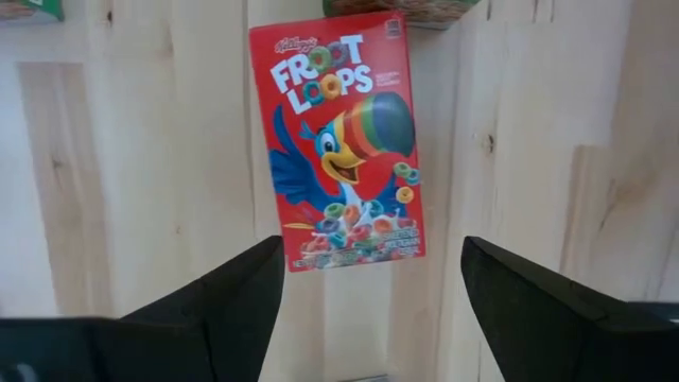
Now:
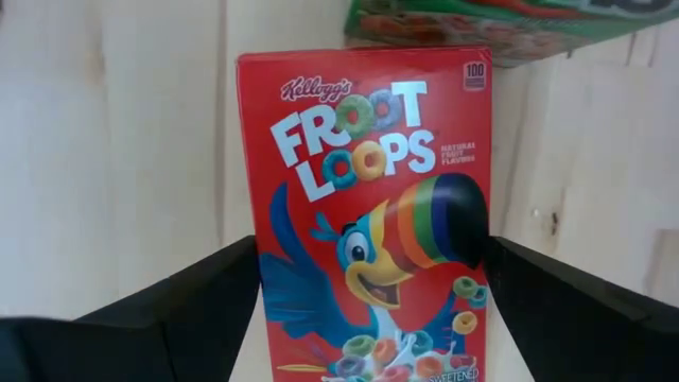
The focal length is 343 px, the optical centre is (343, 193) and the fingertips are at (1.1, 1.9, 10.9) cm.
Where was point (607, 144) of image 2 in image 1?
[525, 82]
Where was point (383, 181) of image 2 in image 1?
[340, 99]
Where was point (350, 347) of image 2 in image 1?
[328, 211]
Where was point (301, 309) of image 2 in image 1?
[296, 185]
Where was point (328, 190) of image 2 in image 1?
[307, 106]
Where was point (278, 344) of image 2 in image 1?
[283, 209]
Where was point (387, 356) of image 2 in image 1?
[354, 217]
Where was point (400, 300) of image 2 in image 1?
[358, 178]
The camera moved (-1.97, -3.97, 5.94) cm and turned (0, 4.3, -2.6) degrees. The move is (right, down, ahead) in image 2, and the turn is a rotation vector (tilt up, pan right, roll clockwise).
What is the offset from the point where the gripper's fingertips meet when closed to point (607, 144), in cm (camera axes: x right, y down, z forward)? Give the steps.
Match in image 1: (525, 82)
Lens distortion: small
Without the rotation = (525, 82) rotated by (0, -4.3, 2.6) degrees = (498, 94)
Shift in x = 498 - 607 = -109 px
Pixels from centre = 498 - 343 = 155 px
Depth = (focal length * move right - pixels from centre * move ahead) / shift = (343 * (-1.97) - 155 * 5.94) / (-109) = (-675.71 - 920.7) / (-109) = -1596.41 / (-109) = 14.6 cm
Right of the camera = (x - centre x) * depth / focal length = (607 - 343) * 14.6 / 343 = 11.2 cm
Down from the camera = (y - centre y) * depth / focal length = (144 - 193) * 14.6 / 343 = -2.1 cm
From the fingertips = (right, down, depth) - fingertips = (11.2, -2.1, 14.6) - (1.1, 1.9, 10.9) = (10.1, -4.0, 3.7) cm
Between the fingers? no
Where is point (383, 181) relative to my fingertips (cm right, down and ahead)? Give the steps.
Match in image 1: (340, 99)
Lens distortion: small
Without the rotation = (340, 99) rotated by (0, -4.3, 2.6) degrees = (318, 98)
Shift in y = 98 - 181 = -83 px
Pixels from centre = 98 - 193 = -95 px
Depth = (focal length * move down - pixels from centre * move ahead) / shift = (343 * (-3.97) - (-95) * 5.94) / (-83) = (-1361.71 - (-564.3)) / (-83) = -797.41 / (-83) = 9.6 cm
Right of the camera = (x - centre x) * depth / focal length = (383 - 343) * 9.6 / 343 = 1.1 cm
Down from the camera = (y - centre y) * depth / focal length = (181 - 193) * 9.6 / 343 = -0.3 cm
From the fingertips = (right, down, depth) - fingertips = (1.1, -0.3, 9.6) - (1.1, 1.9, 10.9) = (0.0, -2.2, -1.3) cm
Between the fingers? no
